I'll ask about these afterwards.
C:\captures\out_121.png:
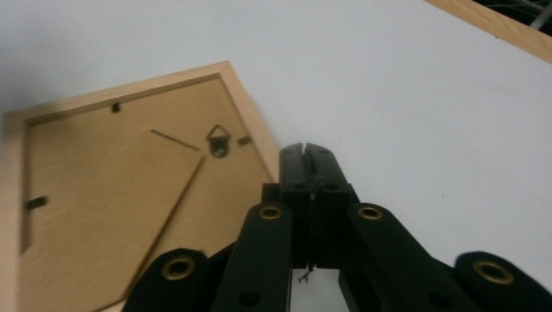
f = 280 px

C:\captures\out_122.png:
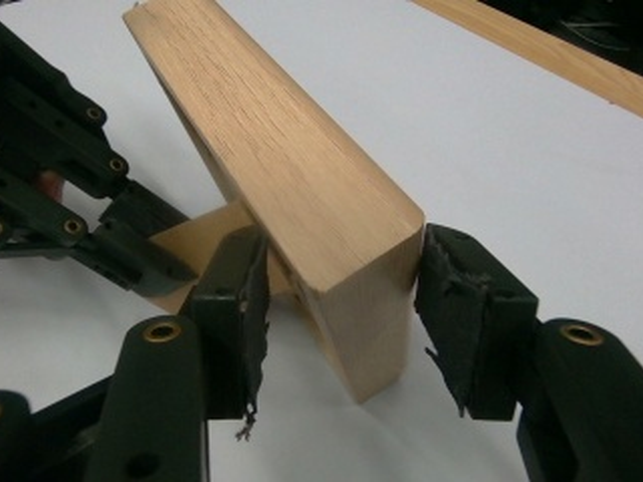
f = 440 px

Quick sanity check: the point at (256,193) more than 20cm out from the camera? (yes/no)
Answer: No
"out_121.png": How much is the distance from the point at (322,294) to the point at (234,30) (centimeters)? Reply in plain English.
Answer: 21.1cm
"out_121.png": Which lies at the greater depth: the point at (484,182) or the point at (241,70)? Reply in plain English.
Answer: The point at (241,70) is further.
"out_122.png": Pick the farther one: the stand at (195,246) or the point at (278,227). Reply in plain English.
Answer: The farther one is the stand at (195,246).
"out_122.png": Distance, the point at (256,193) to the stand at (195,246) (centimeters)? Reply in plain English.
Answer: Looks like 7.7cm.
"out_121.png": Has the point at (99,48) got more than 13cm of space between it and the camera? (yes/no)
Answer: Yes
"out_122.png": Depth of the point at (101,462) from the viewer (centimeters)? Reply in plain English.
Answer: About 4.6cm.
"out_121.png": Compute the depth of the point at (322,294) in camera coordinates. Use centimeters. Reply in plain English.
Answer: About 13.4cm.
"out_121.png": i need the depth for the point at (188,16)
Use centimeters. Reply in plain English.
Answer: The camera is 24.8cm from the point at (188,16).
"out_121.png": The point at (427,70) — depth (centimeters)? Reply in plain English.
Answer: Roughly 23.0cm.
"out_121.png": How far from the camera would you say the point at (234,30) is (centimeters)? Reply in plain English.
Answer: Its depth is about 24.1cm.
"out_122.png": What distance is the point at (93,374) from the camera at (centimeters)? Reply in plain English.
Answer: Depth: 18.4cm.
